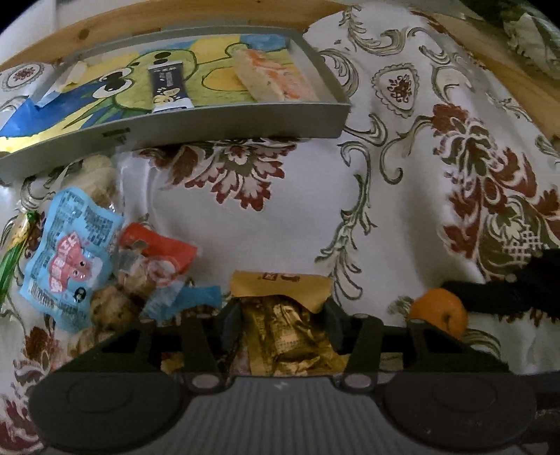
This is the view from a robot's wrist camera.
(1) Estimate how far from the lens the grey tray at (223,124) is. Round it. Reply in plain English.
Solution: From the lens, the grey tray at (223,124) is about 17 centimeters away.
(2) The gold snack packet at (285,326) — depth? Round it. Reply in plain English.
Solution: Measured from the camera, the gold snack packet at (285,326) is 13 centimeters away.
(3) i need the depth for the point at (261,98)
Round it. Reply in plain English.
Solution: Along the camera's viewing axis, the point at (261,98) is 20 centimeters out.
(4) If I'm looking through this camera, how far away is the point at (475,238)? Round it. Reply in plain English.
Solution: Along the camera's viewing axis, the point at (475,238) is 15 centimeters out.
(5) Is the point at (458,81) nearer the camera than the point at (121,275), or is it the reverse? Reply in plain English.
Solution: Of the point at (458,81) and the point at (121,275), the camera is closer to the point at (121,275).
